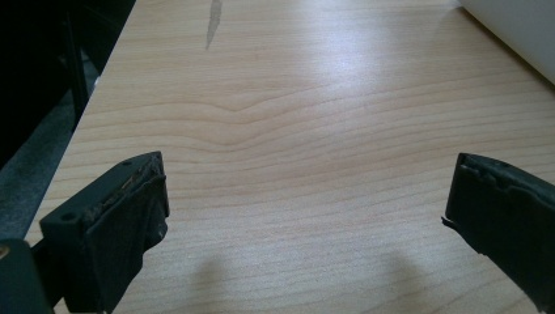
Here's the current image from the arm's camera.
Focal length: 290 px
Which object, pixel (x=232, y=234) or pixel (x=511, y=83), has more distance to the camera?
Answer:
pixel (x=511, y=83)
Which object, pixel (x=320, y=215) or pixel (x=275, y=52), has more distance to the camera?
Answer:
pixel (x=275, y=52)
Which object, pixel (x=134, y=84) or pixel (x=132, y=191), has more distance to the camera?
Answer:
pixel (x=134, y=84)
